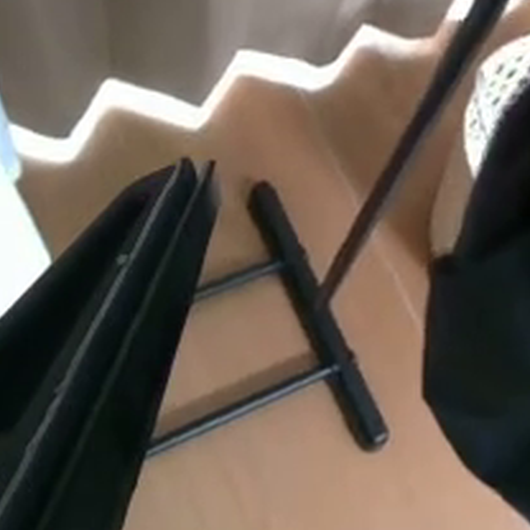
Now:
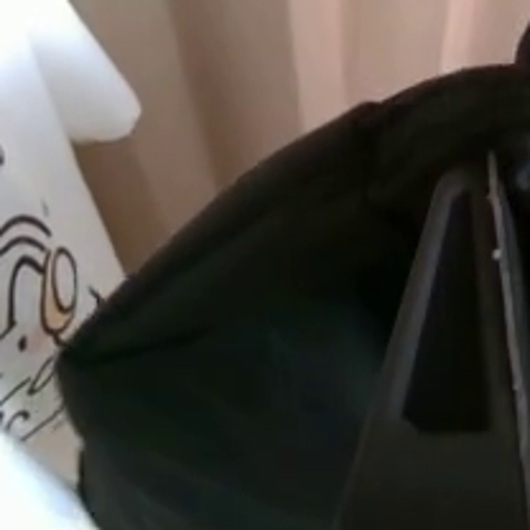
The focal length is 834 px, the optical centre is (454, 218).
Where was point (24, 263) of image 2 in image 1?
out of view
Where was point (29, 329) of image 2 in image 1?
out of view
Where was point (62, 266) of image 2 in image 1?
out of view
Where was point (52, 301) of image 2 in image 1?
out of view
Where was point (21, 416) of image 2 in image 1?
out of view
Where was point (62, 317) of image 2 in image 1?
out of view
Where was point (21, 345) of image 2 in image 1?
out of view
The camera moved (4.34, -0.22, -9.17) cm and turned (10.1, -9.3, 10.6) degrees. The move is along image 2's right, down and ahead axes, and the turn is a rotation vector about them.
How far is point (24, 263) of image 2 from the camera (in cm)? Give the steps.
Match in image 1: out of view, so can't triangulate
Estimated depth: about 47.1 cm
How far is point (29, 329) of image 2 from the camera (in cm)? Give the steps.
Match in image 1: out of view, so can't triangulate
Estimated depth: about 48.5 cm
